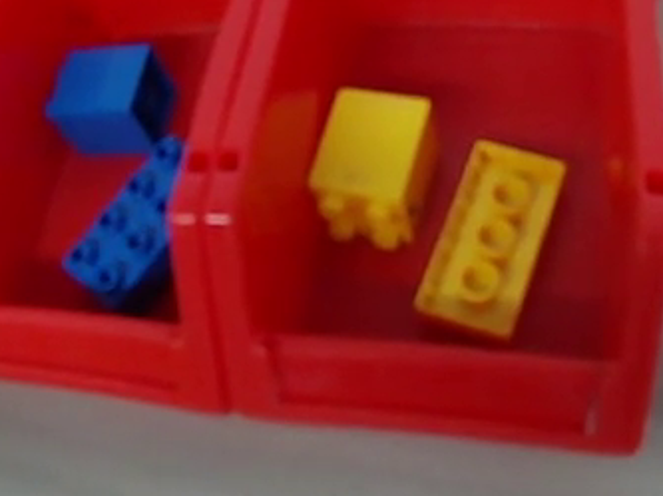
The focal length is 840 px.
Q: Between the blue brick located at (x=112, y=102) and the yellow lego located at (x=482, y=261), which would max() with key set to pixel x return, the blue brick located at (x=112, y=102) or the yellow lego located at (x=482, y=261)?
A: the yellow lego
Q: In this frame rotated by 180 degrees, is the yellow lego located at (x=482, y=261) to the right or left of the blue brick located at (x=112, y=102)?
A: left
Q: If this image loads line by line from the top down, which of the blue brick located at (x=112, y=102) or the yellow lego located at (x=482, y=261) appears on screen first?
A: the blue brick
